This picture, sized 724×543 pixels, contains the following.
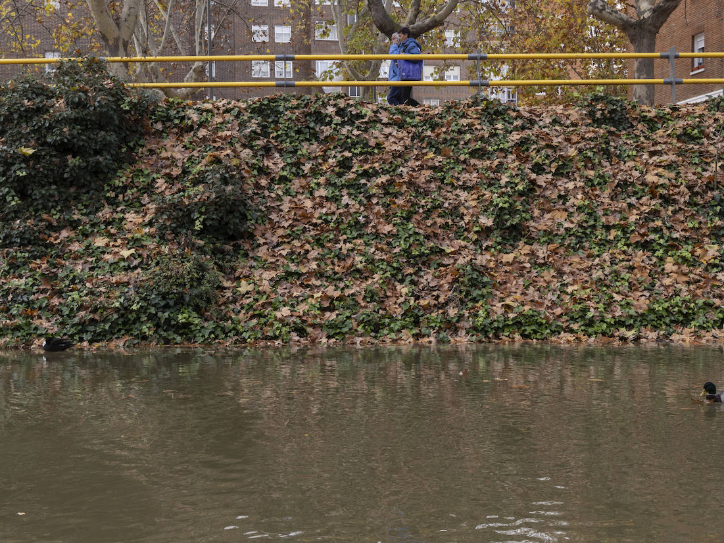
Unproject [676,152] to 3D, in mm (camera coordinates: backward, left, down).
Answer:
(-14455, -5279, -2004)

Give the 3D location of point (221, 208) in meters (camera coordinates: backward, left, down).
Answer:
(-12.92, 2.09, -0.93)

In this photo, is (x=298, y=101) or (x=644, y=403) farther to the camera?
(x=298, y=101)

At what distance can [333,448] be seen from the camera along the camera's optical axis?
591 centimetres

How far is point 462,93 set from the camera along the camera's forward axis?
61.8 m

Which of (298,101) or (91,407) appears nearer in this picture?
(91,407)

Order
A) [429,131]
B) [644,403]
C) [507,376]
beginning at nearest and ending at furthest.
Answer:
[644,403]
[507,376]
[429,131]

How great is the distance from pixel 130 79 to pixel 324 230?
19.1 ft

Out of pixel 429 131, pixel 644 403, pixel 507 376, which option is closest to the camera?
pixel 644 403

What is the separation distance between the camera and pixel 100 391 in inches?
324

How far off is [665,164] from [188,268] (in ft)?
26.1

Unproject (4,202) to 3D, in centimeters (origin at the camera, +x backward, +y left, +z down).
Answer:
(-1351, 552, -106)

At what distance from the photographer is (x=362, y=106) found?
1529 cm

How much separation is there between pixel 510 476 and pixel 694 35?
34.3 metres

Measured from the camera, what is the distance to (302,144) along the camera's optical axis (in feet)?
48.4

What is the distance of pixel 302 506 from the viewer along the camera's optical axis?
4642 mm

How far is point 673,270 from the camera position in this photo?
12409mm

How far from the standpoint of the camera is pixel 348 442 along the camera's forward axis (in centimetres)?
605

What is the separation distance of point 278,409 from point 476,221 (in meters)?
6.83

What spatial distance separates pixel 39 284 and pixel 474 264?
20.3ft

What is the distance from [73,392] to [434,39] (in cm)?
3001

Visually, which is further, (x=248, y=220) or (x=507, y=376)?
(x=248, y=220)

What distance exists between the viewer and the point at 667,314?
11.6 metres
